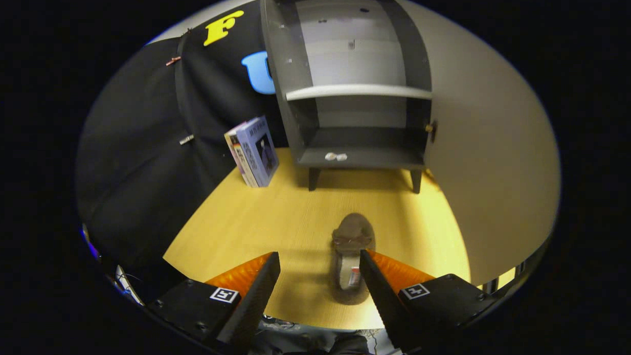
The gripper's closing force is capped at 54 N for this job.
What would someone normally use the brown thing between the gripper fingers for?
Wearing on a foot
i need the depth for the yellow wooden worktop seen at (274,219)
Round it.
~45 cm
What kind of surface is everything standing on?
A light yellow wooden surface
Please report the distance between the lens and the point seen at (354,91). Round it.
~27 cm
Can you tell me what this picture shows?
A fisheye view shows a two-fingered gripper over a light wooden surface with a brown shoe, a grey cabinet with its door open, some books, and a black backdrop with coloured letters.
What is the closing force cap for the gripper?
The gripper's closing force is capped at 54 N.
